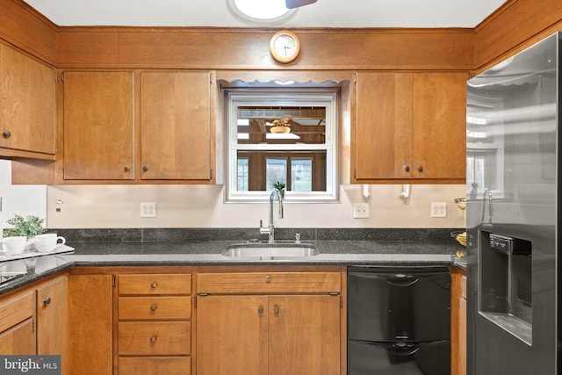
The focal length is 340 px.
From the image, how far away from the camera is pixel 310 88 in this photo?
2.59 metres

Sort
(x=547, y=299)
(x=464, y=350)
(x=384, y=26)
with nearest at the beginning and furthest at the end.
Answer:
(x=547, y=299)
(x=464, y=350)
(x=384, y=26)

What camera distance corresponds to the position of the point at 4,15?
5.98 feet

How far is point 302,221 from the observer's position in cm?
257

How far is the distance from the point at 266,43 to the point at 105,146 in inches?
47.8

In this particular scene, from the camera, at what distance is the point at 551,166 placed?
3.28ft

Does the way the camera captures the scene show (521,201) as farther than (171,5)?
No

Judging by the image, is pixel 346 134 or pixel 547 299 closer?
pixel 547 299

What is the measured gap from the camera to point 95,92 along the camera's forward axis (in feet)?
7.20

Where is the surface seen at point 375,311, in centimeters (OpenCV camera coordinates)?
(52, 68, 190)

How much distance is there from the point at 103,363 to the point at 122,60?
5.91ft

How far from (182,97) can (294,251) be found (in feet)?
4.19

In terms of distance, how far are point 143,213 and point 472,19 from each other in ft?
8.32

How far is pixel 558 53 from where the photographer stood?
0.98 meters

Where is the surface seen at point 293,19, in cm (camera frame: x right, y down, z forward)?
(8, -102, 210)

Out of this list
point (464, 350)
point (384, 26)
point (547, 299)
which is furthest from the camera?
point (384, 26)

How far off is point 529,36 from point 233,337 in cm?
222

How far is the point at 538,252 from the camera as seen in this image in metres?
1.03

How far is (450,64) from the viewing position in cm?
221

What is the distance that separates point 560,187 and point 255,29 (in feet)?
6.04

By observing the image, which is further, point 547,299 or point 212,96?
point 212,96

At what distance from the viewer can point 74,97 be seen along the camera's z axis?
2.19 meters

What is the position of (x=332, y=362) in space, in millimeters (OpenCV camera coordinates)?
(286, 972, 1917)
